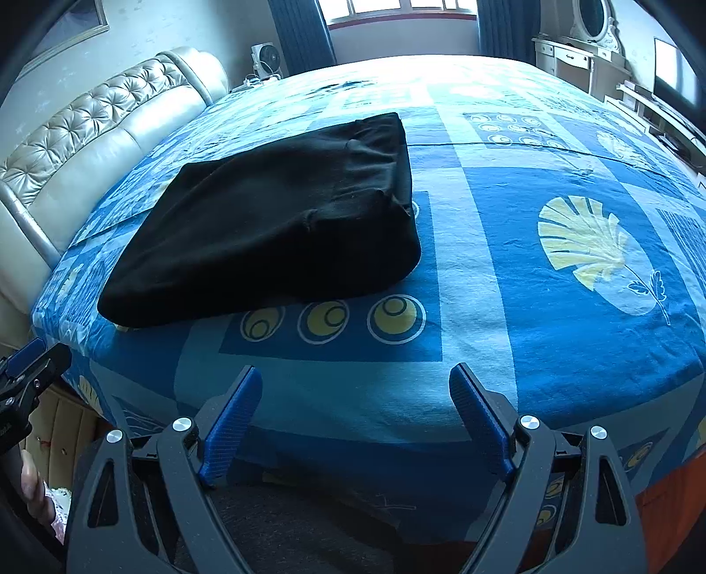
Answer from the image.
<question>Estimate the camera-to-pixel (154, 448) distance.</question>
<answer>5.7 centimetres.</answer>
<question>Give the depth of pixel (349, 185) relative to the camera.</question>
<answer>16.7 centimetres.</answer>
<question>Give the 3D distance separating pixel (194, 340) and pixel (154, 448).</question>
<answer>13.7 centimetres.</answer>
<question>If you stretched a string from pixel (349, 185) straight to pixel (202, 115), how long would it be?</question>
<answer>143.5 centimetres.</answer>
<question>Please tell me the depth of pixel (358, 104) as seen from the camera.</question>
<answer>44.9 centimetres.</answer>
